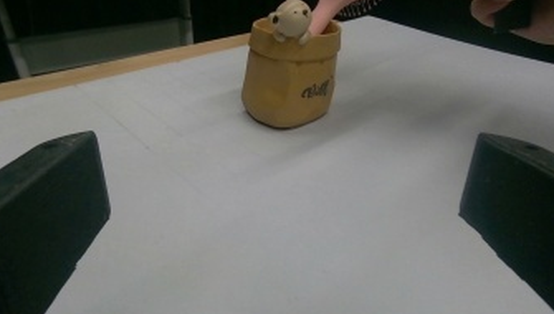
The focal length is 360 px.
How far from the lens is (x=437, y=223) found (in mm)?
226

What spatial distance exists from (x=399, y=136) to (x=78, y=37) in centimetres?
162.6

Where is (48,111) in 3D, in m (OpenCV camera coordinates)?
(-0.203, -0.040, 0.312)

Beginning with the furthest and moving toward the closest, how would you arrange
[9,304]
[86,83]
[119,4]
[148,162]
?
[119,4], [86,83], [148,162], [9,304]

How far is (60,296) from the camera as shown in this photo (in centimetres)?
16.7

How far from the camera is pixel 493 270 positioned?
19.9 centimetres

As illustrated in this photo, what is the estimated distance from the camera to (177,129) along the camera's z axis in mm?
302

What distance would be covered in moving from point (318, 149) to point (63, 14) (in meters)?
1.585

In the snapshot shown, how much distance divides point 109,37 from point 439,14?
56.98 inches

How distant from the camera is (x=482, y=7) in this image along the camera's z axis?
29.8cm

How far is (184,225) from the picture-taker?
0.210 meters

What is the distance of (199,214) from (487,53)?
1.697 ft

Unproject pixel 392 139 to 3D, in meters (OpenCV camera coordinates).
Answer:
(0.099, -0.015, 0.311)

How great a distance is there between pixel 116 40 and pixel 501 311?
5.903 feet

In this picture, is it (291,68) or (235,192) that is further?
(291,68)

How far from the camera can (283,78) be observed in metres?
0.289

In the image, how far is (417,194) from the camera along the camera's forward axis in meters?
0.250

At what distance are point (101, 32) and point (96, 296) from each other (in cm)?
169.3

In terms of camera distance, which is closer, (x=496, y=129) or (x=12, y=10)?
(x=496, y=129)

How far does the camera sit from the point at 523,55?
0.572m

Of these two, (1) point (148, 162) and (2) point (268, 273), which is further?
(1) point (148, 162)

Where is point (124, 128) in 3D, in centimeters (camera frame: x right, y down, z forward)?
(-12.8, -2.4, 29.8)

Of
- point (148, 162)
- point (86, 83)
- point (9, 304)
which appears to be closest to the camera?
point (9, 304)
